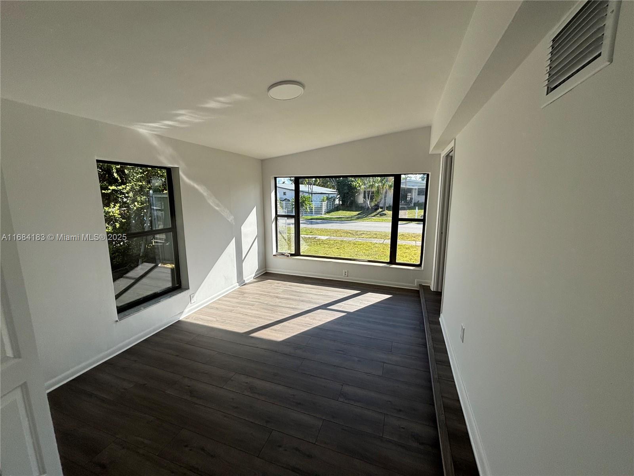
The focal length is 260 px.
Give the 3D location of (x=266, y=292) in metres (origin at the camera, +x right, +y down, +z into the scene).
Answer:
(-0.87, 0.92, 4.36)

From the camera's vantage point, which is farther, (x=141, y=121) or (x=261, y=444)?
(x=141, y=121)

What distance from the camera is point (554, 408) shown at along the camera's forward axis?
84cm

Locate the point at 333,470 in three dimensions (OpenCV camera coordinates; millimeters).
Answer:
(100, 1408, 1556)

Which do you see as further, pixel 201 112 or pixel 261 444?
pixel 201 112

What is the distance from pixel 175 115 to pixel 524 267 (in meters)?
2.90

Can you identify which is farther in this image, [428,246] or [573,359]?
[428,246]

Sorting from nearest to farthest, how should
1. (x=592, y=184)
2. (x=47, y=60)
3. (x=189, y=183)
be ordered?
(x=592, y=184) → (x=47, y=60) → (x=189, y=183)

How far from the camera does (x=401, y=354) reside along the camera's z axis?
8.73 ft

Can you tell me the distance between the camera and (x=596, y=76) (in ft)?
2.35

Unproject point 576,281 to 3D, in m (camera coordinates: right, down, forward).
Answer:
(0.78, 0.13, 0.77)

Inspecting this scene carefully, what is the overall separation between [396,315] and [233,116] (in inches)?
123

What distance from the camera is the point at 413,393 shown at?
214 cm

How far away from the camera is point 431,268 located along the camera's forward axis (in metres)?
4.30

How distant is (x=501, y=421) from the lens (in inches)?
48.3

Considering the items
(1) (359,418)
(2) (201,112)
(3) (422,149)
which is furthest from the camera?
(3) (422,149)

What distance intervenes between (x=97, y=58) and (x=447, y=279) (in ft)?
10.8

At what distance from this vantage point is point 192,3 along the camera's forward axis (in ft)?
3.68

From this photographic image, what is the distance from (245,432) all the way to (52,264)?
2.06 metres

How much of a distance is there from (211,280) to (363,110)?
3164 millimetres

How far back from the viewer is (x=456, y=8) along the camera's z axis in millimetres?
1340

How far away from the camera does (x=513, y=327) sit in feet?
3.84

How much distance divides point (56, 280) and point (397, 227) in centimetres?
437
